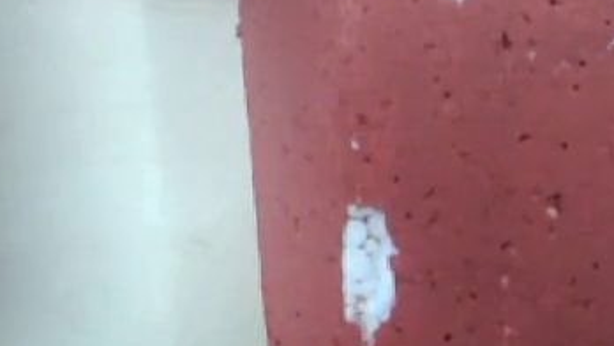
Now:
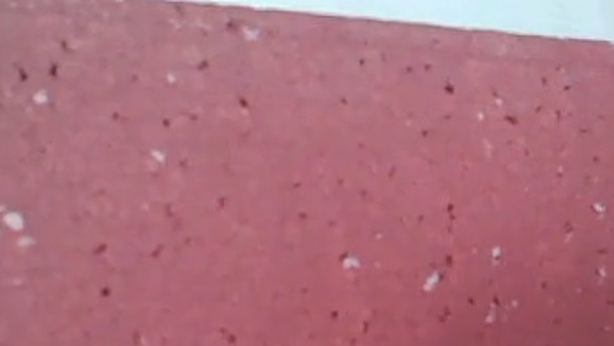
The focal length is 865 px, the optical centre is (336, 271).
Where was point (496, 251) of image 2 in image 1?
out of view
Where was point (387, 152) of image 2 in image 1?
out of view
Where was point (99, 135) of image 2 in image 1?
out of view
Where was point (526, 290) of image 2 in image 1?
out of view
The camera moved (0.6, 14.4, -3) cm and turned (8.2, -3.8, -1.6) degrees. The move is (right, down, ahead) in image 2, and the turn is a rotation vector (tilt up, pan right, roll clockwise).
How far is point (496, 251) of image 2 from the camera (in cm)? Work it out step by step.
Same point in image 1: out of view, so can't triangulate
Estimated depth ~ 13.3 cm
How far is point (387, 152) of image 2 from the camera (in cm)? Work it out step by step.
Same point in image 1: out of view, so can't triangulate
Estimated depth ~ 12.9 cm
